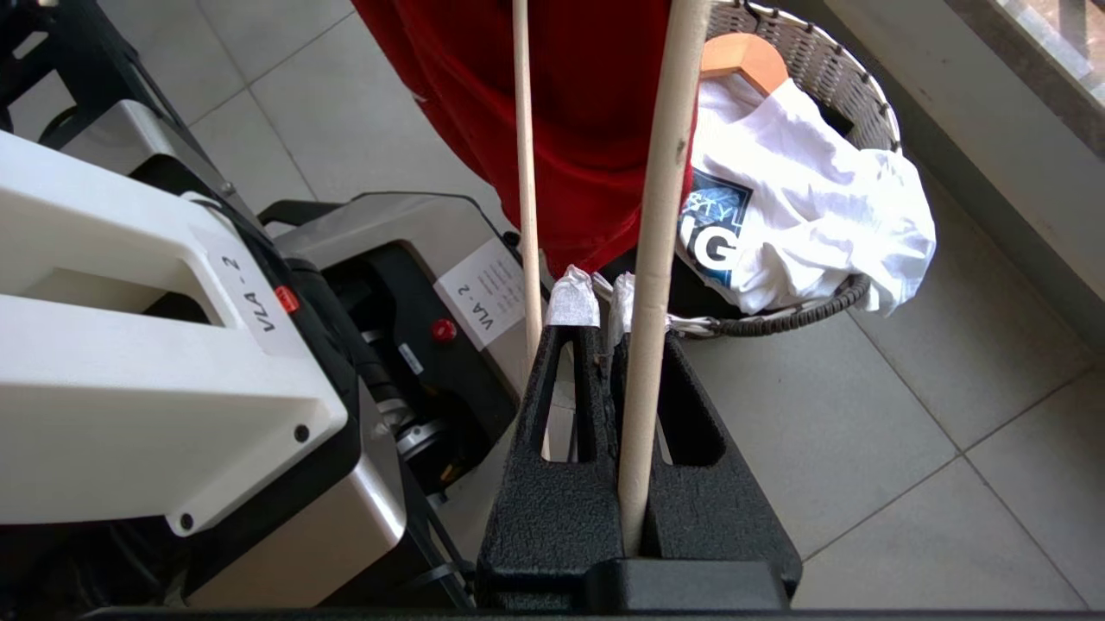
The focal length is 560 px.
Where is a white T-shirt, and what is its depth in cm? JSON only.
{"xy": [804, 214], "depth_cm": 53.2}
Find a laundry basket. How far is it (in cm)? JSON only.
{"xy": [826, 70], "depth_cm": 58.6}
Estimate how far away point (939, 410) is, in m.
0.81
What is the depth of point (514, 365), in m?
0.66
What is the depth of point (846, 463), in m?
0.82
